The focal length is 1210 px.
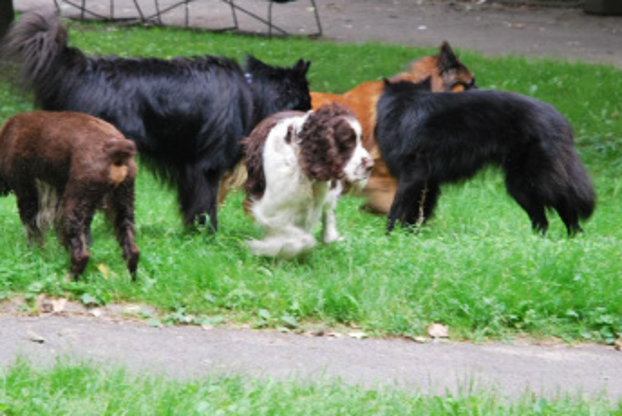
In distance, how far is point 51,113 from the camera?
21.1 feet

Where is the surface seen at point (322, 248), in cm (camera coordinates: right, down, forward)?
(7, 23, 693)

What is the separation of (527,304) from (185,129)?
88.7 inches

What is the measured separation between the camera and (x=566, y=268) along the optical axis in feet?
21.4

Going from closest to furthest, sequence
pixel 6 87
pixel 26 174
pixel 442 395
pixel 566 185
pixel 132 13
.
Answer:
pixel 442 395, pixel 26 174, pixel 566 185, pixel 6 87, pixel 132 13

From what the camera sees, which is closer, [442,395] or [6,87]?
[442,395]

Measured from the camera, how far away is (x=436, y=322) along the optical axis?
20.3 feet

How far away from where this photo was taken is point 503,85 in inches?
482

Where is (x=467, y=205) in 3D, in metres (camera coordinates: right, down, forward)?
(1.15, -0.02, 9.01)

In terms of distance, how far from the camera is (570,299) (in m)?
6.35

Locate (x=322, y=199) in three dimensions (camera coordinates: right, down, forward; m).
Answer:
(0.06, -0.04, 6.48)

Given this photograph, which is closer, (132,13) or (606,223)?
(606,223)

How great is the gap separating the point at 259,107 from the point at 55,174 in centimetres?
168

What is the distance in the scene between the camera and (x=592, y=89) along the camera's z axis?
12.4 meters

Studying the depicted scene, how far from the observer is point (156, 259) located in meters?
6.55

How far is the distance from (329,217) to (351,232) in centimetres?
107

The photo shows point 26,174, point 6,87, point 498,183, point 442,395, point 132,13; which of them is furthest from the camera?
point 132,13

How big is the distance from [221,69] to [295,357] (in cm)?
235

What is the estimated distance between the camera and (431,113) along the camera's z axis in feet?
25.0

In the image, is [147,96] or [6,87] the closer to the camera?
[147,96]

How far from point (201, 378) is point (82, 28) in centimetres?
1125

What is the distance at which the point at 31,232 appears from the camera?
21.6 feet

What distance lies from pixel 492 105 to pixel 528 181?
21.1 inches
